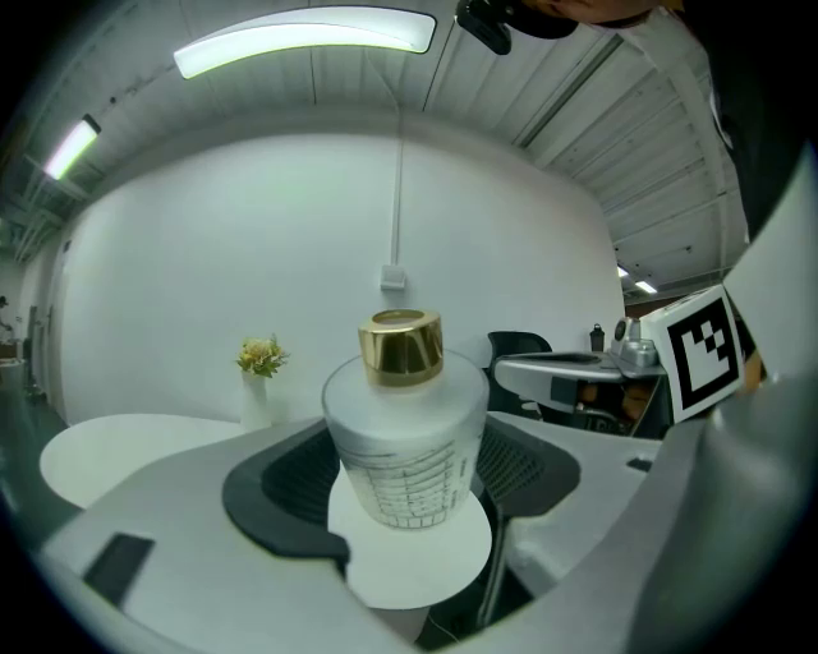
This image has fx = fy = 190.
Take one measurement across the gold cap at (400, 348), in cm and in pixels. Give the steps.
Physical size ≈ 2.8 cm
Endpoints: (361, 348), (442, 348)
Apparent size = 442 - 361 = 81 px
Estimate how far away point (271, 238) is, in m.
0.633
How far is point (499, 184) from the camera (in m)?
0.952
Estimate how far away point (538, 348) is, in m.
0.686
